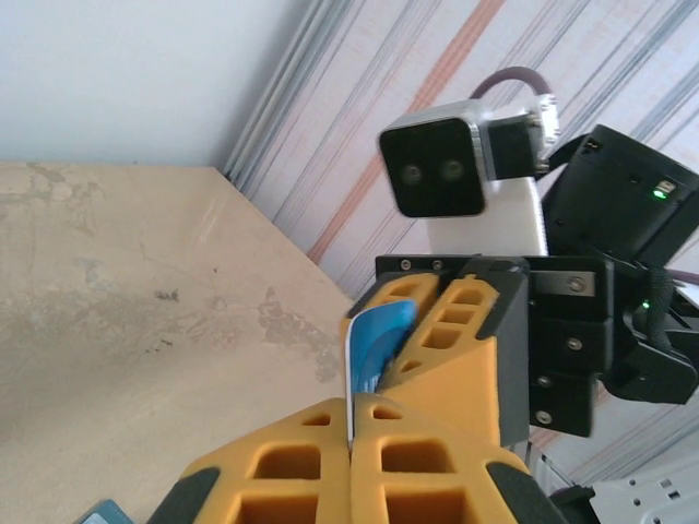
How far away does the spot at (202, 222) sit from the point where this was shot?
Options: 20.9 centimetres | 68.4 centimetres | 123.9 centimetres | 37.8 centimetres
68.4 centimetres
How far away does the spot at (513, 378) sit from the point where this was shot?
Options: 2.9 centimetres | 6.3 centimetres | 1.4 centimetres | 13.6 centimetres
13.6 centimetres
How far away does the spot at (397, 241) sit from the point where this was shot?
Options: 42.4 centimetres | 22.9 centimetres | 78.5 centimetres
78.5 centimetres
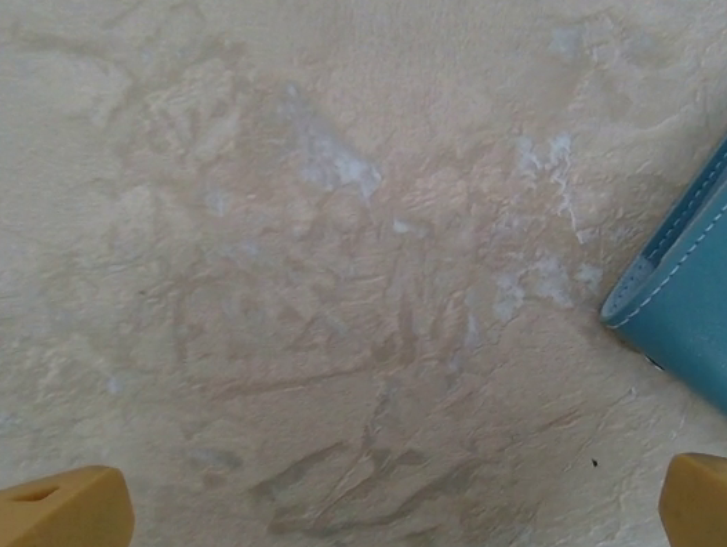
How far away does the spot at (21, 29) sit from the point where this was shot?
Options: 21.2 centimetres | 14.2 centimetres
14.2 centimetres
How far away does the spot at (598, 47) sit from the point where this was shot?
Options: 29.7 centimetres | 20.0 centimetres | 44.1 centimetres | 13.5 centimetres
13.5 centimetres
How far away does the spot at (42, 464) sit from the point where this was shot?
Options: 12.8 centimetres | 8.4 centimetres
12.8 centimetres
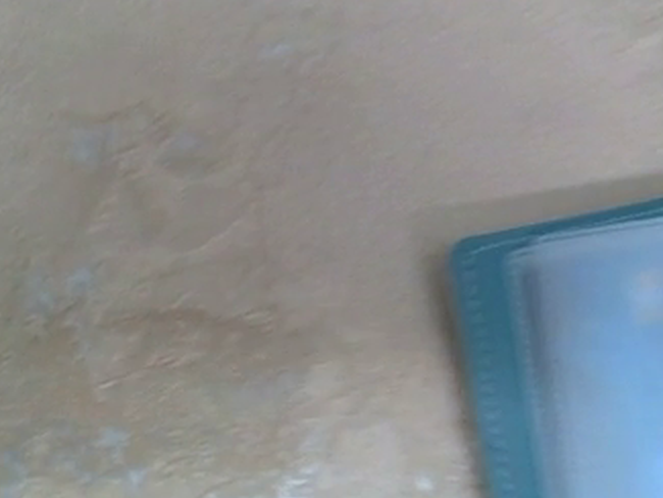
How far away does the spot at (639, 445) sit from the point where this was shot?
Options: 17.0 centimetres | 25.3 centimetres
17.0 centimetres
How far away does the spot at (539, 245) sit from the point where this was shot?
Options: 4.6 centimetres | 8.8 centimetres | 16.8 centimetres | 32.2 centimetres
16.8 centimetres
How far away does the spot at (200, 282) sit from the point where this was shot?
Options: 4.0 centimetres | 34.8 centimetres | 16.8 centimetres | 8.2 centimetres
16.8 centimetres
